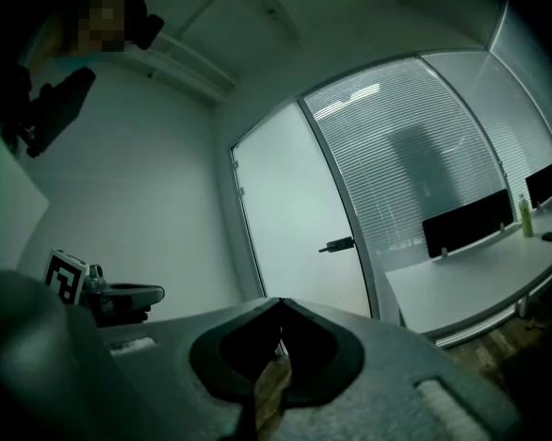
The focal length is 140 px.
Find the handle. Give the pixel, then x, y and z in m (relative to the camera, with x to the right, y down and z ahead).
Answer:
(339,244), at (0.390, 0.146, 0.813)

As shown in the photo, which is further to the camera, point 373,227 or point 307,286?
point 307,286

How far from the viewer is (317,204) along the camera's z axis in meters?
0.99

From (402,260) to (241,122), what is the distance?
6.479 feet

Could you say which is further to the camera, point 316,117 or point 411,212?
point 316,117

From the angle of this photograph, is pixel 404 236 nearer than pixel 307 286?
Yes

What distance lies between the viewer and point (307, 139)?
1.04 metres

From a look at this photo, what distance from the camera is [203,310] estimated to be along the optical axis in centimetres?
104.6

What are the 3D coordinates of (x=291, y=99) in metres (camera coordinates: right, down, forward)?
(0.134, -1.147, 1.111)

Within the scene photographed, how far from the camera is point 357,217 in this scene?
0.83 meters

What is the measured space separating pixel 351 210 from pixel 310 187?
0.35m

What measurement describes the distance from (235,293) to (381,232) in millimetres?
1394

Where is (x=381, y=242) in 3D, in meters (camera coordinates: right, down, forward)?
(0.659, 0.134, 0.747)

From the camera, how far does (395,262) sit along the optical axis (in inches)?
27.23

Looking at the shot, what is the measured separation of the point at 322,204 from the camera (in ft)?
3.20

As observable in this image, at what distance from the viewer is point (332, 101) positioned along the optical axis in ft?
3.00

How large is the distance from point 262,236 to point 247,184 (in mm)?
544

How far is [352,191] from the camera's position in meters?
0.86
